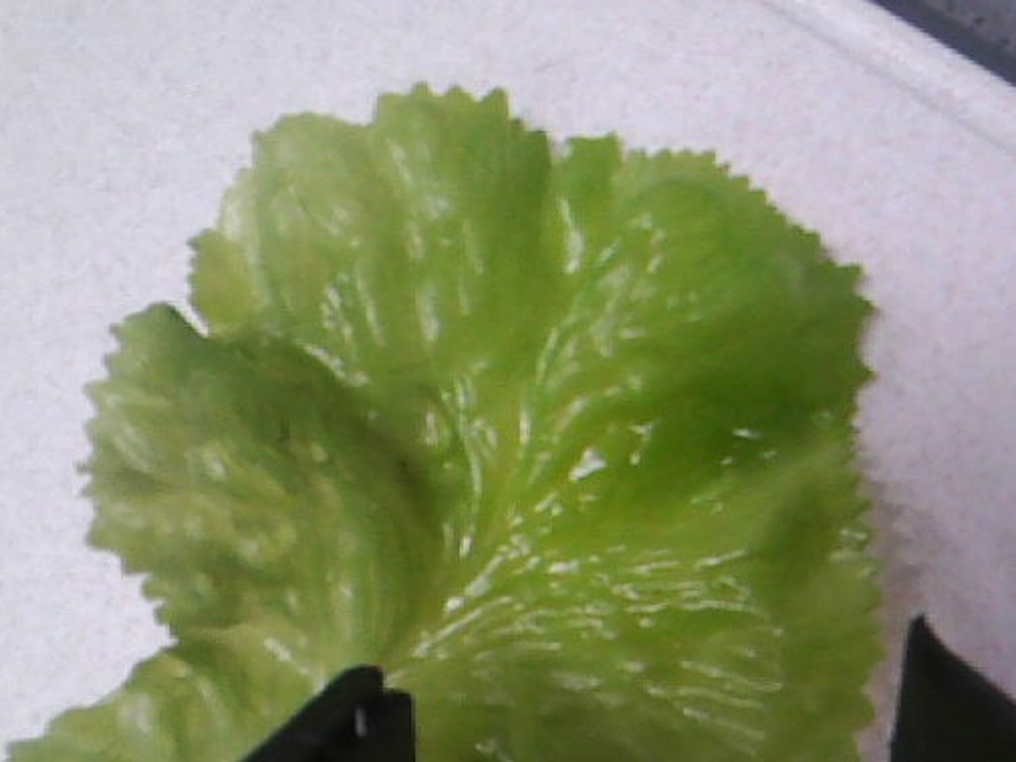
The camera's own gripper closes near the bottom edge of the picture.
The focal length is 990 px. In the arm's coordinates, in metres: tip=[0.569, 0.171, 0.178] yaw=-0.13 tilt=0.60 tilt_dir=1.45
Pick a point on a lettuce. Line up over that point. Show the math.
Lettuce: pixel (494, 434)
Where the gripper would land: (656, 728)
Offset right in the image ≈ -0.023 m
Offset up in the image ≈ 0.044 m
Image right, in the arm's axes = (cos(yaw), sin(yaw)) = (cos(-0.13), sin(-0.13)) = (0.992, -0.130)
Image up, in the arm's axes = (-sin(yaw), cos(yaw)) = (0.130, 0.992)
Move = offset right * image right + offset up * image up = -0.023 * (0.992, -0.130) + 0.044 * (0.130, 0.992) = (-0.017, 0.047) m
New position = tip + move = (0.569, 0.171) + (-0.017, 0.047) = (0.552, 0.218) m
Length of the move = sqrt((-0.017)^2 + 0.047^2) = 0.050 m
Lined up before moving (within 0.02 m)? 0.050 >= 0.02, so no
